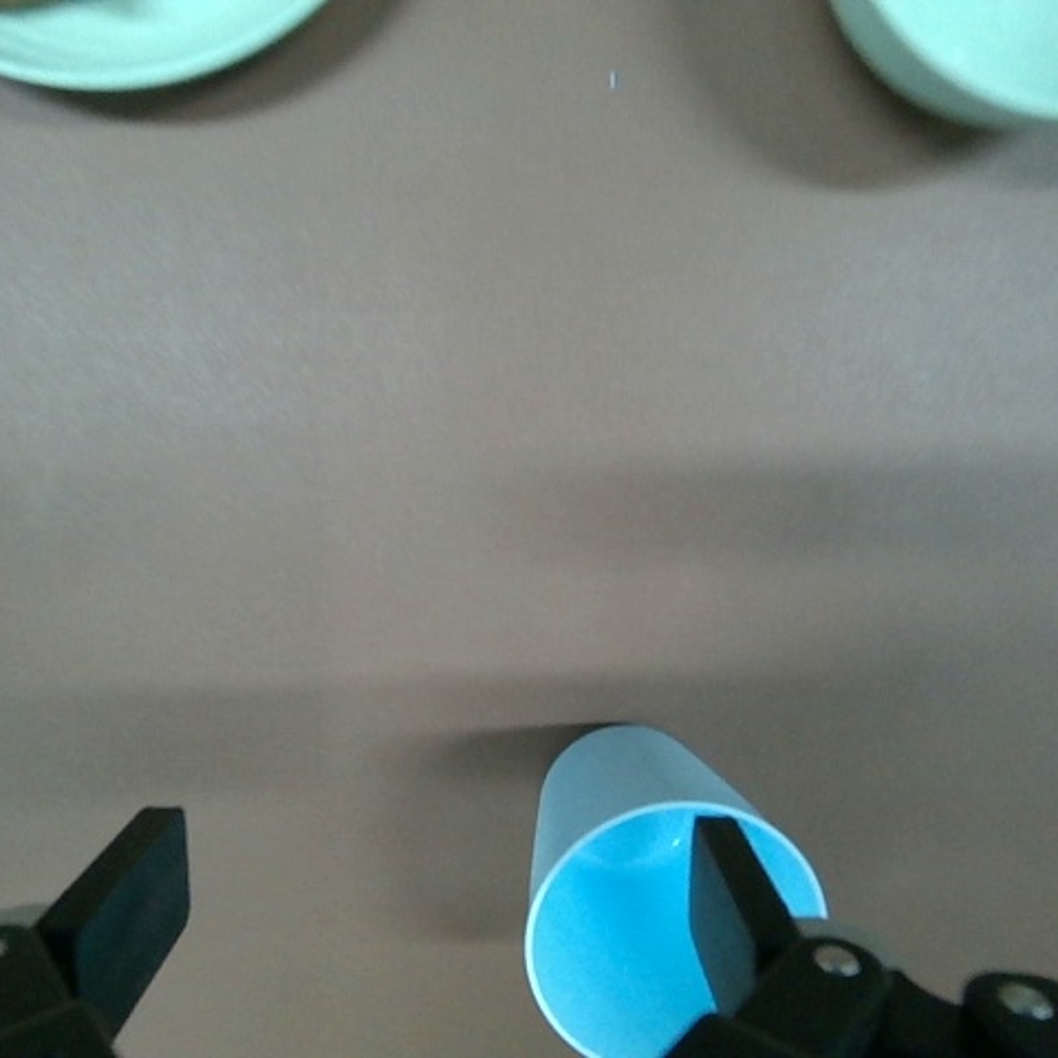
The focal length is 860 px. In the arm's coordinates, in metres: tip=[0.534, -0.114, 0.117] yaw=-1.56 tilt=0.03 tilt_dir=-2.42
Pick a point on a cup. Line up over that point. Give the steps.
Cup: pixel (616, 979)
Where the gripper would land: (457, 682)
Offset right in the picture ≈ 0.045 m
Offset up in the picture ≈ -0.073 m
Picture right, in the arm's axes = (cos(yaw), sin(yaw)) = (cos(-1.56), sin(-1.56)) = (0.011, -1.000)
Picture up, in the arm's axes = (-sin(yaw), cos(yaw)) = (1.000, 0.011)
Move = offset right × picture right + offset up × picture up = 0.045 × (0.011, -1.000) + (-0.073) × (1.000, 0.011) = (-0.073, -0.046) m
Target = tip + move = (0.534, -0.114) + (-0.073, -0.046) = (0.461, -0.160) m
Distance to move = √((-0.073)² + (-0.046)²) = 0.086 m
Lined up already (within 0.02 m)? 0.086 ≥ 0.02, so no
